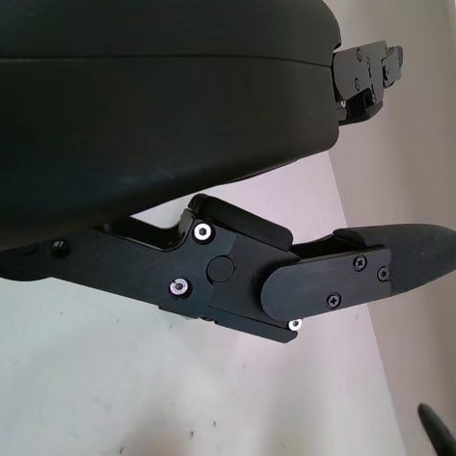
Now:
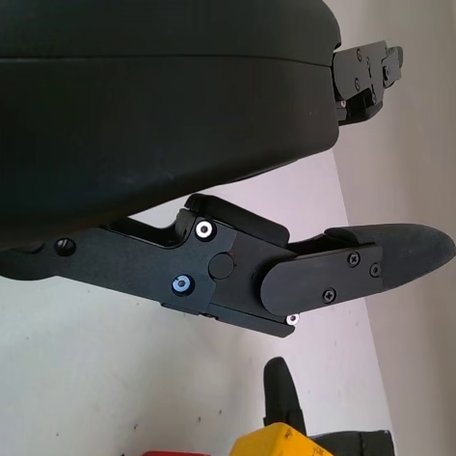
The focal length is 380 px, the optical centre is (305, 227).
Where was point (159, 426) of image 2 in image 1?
[147, 447]
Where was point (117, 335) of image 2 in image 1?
[95, 356]
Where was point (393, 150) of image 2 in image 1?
[387, 138]
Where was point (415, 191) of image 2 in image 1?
[410, 179]
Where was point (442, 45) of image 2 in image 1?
[434, 26]
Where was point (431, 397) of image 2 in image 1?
[434, 386]
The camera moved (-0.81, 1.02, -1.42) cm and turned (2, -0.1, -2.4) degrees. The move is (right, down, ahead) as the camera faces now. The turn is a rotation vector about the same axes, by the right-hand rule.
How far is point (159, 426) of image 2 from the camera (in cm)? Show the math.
Same point in image 1: (147, 447)
Lens distortion: small
Without the rotation = (147, 447) rotated by (-2, 0.1, 2.4) degrees = (135, 458)
Shift in y = 458 - 426 = 32 px
Pixels from centre = 458 - 227 = 231 px
Depth = (focal length * move down - pixels from centre * move ahead) / shift = (380 * 1.02 - 231 * (-1.42)) / 32 = (387.6 - (-328.02)) / 32 = 715.62 / 32 = 22.4 cm
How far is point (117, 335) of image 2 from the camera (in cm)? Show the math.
Same point in image 1: (95, 356)
Lens distortion: small
Without the rotation = (95, 356) rotated by (-2, 0.1, 2.4) degrees = (88, 362)
Shift in x = 88 - 117 = -29 px
Pixels from centre = 88 - 305 = -217 px
Depth = (focal length * move right - pixels from centre * move ahead) / shift = (380 * (-0.81) - (-217) * (-1.42)) / (-29) = (-307.8 - 308.14) / (-29) = -615.94 / (-29) = 21.2 cm
